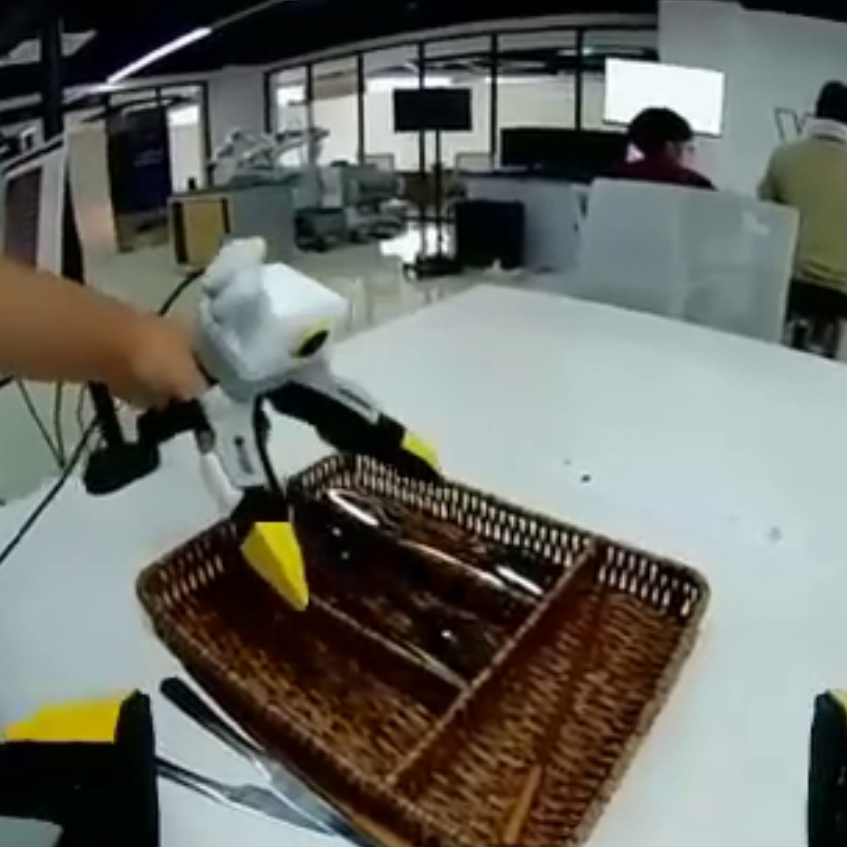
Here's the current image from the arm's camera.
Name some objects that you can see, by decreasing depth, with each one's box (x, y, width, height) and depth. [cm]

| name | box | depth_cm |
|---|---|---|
| black monitor | [500, 128, 128, 53] | 480.6 |
| black monitor | [392, 89, 80, 44] | 398.1 |
| white office chair | [547, 181, 253, 161] | 104.3 |
| silver fork | [156, 755, 177, 81] | 29.3 |

